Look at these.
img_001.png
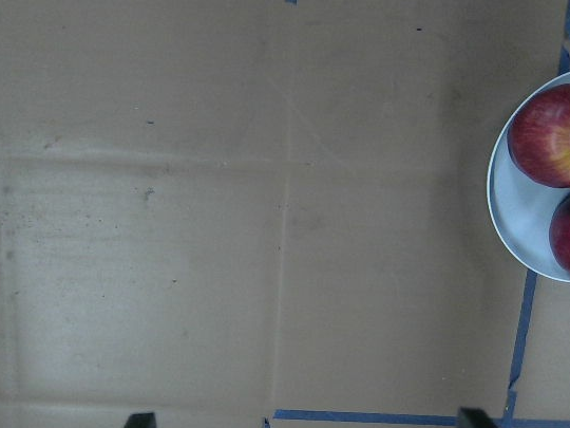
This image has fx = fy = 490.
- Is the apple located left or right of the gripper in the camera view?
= right
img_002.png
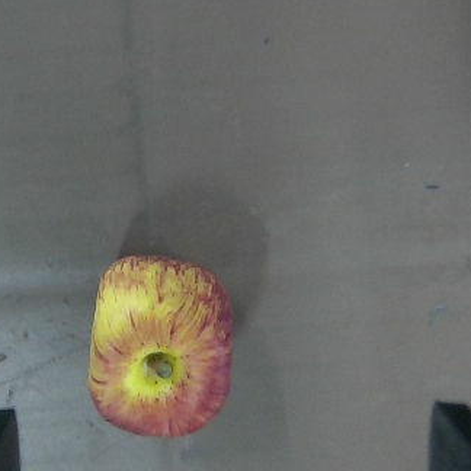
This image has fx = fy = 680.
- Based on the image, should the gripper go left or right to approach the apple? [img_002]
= left
